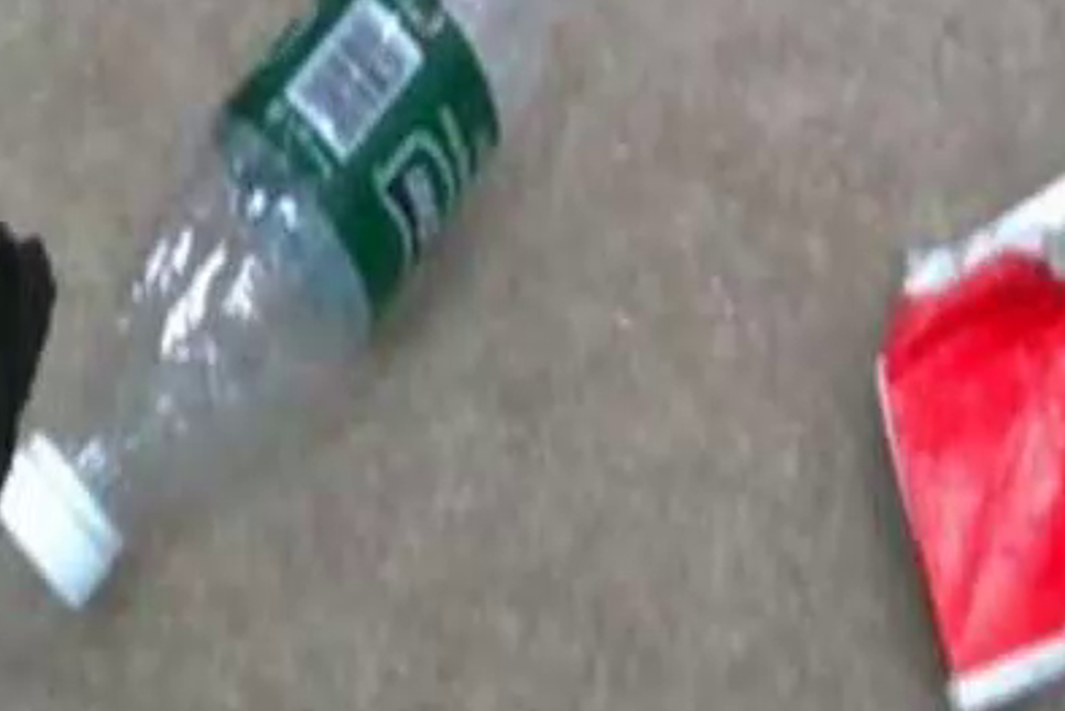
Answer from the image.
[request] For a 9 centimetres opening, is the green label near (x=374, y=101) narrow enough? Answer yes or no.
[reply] Yes.
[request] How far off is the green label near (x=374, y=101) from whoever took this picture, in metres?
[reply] Estimated at 0.331 metres.
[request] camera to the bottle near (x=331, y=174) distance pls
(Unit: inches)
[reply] Somewhere near 12.8 inches.
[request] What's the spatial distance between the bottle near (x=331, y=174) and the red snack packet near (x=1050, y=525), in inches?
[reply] They're about 7.4 inches apart.
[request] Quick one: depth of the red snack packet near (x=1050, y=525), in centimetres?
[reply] Estimated at 32.3 centimetres.
